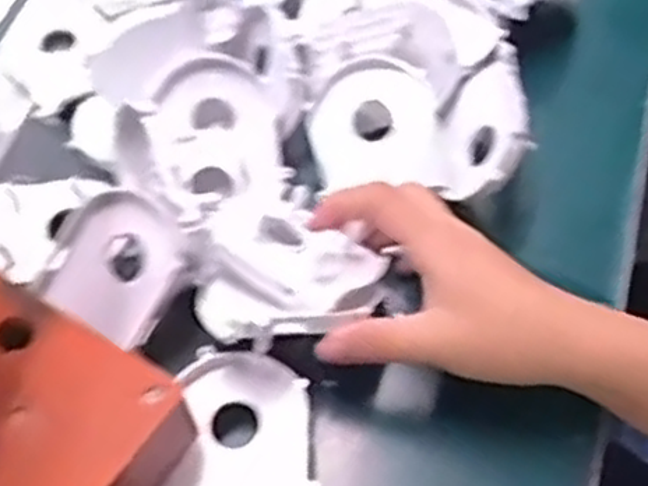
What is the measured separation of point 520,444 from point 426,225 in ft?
0.398

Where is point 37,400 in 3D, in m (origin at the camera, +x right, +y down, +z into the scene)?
(-0.113, 0.062, 0.381)

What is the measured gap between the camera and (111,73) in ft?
1.641

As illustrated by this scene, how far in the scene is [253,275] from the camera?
43.2 centimetres

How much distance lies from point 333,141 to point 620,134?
6.92 inches

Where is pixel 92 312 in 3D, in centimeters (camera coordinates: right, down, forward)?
(-10.9, 3.3, 45.8)

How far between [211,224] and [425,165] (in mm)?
128

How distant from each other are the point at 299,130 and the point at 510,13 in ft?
0.480

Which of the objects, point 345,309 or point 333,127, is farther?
point 333,127

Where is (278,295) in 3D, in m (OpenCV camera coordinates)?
(-0.019, 0.024, 0.427)

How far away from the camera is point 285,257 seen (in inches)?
17.37

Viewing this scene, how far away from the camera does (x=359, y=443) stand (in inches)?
18.13

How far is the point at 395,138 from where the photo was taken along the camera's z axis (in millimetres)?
503

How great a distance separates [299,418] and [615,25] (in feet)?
1.088

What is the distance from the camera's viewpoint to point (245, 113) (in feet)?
1.663

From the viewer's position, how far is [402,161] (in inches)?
19.74

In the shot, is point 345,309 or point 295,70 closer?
point 345,309

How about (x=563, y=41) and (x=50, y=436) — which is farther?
(x=563, y=41)

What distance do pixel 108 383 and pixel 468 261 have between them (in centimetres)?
16.1

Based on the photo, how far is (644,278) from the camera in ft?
1.989

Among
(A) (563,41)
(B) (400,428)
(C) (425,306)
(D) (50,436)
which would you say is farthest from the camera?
(A) (563,41)

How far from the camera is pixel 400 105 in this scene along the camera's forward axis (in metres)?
0.506

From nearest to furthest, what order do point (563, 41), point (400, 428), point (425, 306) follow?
1. point (425, 306)
2. point (400, 428)
3. point (563, 41)
